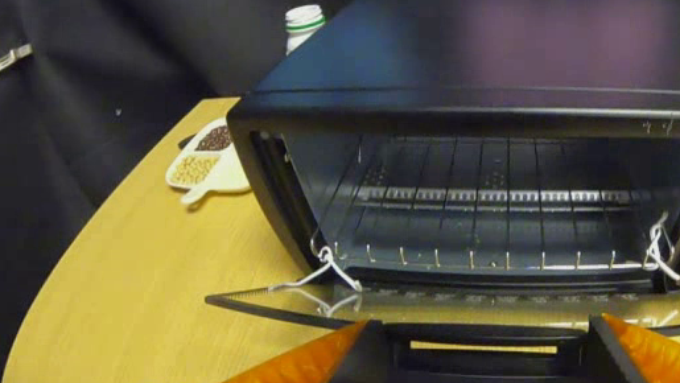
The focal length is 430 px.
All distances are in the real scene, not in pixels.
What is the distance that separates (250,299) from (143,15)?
64.9cm

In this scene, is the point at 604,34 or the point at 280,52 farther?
the point at 280,52

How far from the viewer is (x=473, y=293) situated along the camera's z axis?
0.272 meters

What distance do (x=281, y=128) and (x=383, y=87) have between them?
0.055 meters

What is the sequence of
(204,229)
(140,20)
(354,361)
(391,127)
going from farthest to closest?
1. (140,20)
2. (204,229)
3. (391,127)
4. (354,361)

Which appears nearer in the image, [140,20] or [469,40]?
[469,40]

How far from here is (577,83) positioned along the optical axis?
17.2 cm

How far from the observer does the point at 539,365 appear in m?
0.131

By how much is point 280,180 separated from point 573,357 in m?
0.184

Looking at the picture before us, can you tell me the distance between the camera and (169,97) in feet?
2.650

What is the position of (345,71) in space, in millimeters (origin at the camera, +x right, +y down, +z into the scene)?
(0, -72, 226)

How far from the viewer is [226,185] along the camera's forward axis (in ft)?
1.492

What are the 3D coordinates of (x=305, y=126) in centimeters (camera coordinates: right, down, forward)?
(-1.7, -3.5, 20.6)

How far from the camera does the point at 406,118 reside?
184 millimetres

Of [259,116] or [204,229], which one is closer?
[259,116]

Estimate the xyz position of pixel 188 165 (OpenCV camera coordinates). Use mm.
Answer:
(-190, -30, 510)

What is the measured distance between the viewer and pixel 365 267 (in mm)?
298

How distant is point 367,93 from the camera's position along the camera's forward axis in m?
0.202

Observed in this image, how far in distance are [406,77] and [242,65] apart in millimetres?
628

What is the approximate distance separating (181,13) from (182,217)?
1.528 feet

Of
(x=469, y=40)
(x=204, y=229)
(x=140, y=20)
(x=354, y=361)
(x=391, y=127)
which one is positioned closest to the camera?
(x=354, y=361)

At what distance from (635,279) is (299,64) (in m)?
0.263

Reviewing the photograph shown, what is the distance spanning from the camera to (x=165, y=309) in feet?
1.164
